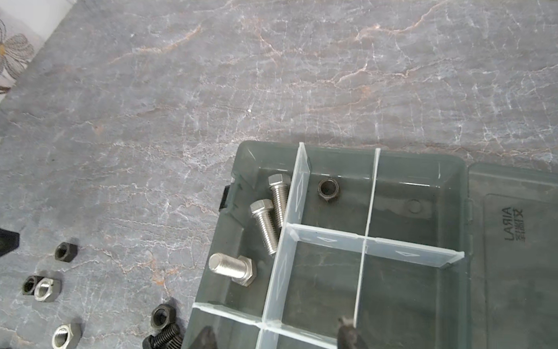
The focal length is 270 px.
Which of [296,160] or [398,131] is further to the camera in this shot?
[398,131]

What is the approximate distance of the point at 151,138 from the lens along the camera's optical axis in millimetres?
373

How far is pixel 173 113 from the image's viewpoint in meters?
0.38

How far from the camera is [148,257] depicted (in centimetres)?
30.0

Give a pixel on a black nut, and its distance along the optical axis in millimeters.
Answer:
[65,252], 329 millimeters

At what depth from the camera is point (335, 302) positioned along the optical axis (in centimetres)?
23.5

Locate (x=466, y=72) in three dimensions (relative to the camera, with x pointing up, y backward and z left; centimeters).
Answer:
(9.9, -29.8, -19.6)

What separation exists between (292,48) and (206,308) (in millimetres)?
315

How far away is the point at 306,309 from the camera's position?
0.779 ft

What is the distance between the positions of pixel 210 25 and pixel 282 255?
0.37 m

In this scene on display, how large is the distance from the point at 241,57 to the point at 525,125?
0.33m

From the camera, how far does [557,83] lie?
27.0cm

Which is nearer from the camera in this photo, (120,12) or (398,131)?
(398,131)

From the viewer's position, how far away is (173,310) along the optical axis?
26.4cm

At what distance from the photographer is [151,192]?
0.34 meters

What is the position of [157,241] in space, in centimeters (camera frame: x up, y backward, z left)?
(-7.2, -30.6, 14.0)

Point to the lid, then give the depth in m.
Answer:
[548,289], 0.207 m

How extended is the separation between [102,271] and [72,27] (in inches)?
19.79

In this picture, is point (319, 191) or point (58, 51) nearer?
point (319, 191)
